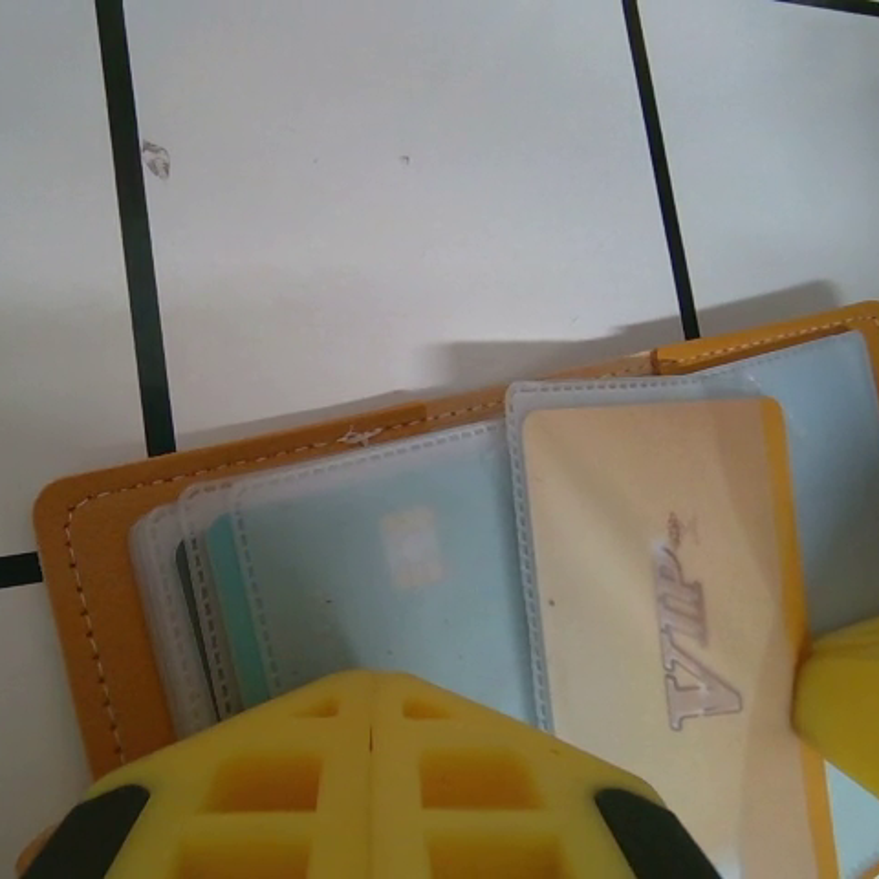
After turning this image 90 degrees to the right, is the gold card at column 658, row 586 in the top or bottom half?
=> bottom
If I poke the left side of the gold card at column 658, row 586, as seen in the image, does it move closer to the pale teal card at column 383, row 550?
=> no
